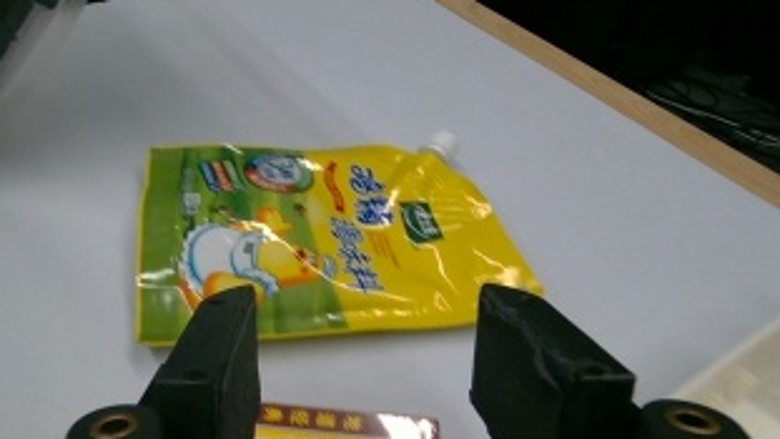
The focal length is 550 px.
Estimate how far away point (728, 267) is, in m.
0.320
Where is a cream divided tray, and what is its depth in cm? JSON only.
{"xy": [776, 385], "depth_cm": 25.7}
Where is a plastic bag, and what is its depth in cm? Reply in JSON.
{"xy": [359, 232], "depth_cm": 31.3}
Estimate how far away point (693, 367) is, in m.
0.273
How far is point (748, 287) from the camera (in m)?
0.310
